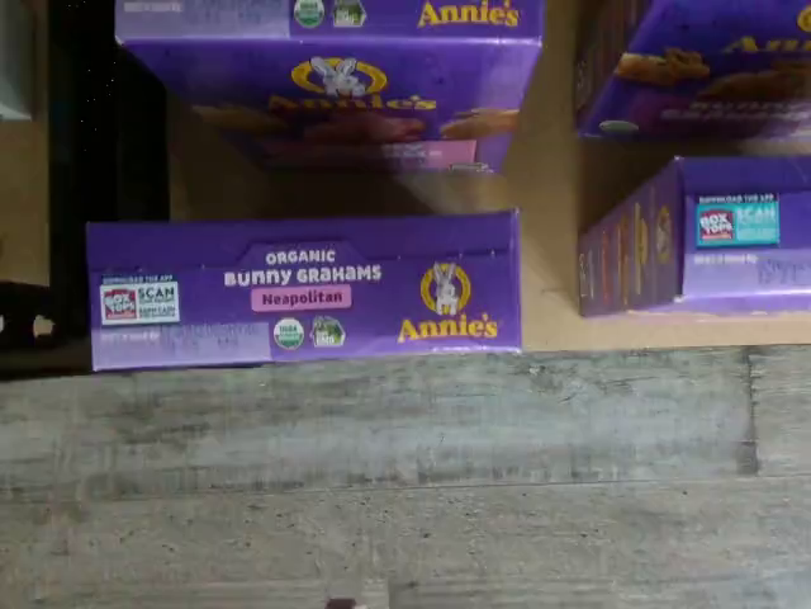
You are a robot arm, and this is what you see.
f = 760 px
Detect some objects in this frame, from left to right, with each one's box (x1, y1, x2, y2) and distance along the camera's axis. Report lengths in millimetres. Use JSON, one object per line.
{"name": "purple cracker box", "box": [87, 212, 521, 370], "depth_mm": 241}
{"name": "purple cracker box", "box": [117, 0, 545, 171], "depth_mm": 279}
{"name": "purple cracker box", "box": [575, 0, 811, 138], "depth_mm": 325}
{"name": "purple cracker box", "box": [578, 156, 811, 316], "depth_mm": 234}

